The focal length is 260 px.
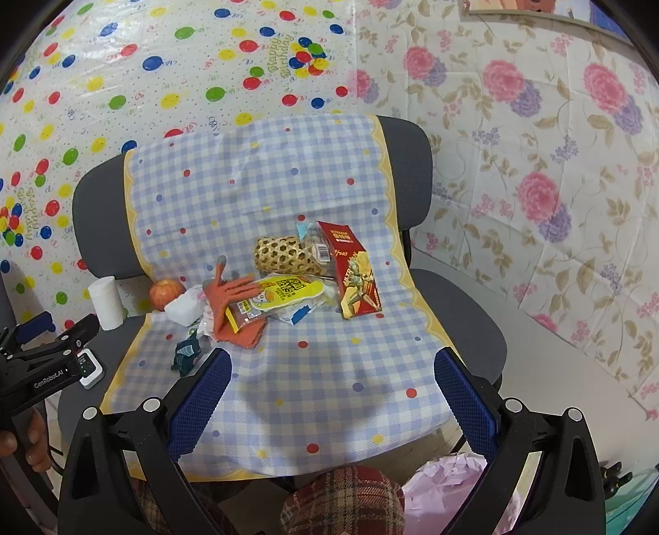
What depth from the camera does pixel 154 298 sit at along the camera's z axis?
1.477 ft

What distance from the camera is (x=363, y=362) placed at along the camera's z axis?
13.92 inches

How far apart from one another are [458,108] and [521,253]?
0.39 metres

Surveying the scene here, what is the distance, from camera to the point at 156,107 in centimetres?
43.9

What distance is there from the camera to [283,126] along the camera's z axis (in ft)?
1.55

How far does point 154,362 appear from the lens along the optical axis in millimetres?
345

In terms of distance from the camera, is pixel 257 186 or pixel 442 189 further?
pixel 442 189

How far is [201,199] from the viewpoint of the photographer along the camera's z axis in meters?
0.44

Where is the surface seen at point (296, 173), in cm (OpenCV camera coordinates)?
(-6.7, -19.3, 49.5)

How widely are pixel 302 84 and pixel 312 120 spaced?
0.28 metres

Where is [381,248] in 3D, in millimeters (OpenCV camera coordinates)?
(117, -43, 562)

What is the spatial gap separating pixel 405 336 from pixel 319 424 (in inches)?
7.89

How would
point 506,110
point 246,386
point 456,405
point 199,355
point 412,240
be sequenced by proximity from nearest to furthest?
point 456,405 → point 246,386 → point 199,355 → point 506,110 → point 412,240

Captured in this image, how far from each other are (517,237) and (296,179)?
51.8 cm

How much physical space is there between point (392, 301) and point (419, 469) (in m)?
0.34

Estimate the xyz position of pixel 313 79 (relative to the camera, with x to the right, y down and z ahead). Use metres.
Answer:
(-0.052, -0.591, 0.636)

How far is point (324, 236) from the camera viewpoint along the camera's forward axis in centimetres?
47.3

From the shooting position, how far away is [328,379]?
325 millimetres

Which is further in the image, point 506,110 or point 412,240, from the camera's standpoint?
point 412,240

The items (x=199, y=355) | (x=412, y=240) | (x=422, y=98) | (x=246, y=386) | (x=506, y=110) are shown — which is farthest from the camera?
(x=412, y=240)

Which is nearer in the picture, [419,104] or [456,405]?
[456,405]

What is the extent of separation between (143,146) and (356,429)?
0.66m

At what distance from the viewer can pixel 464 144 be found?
51.8 centimetres
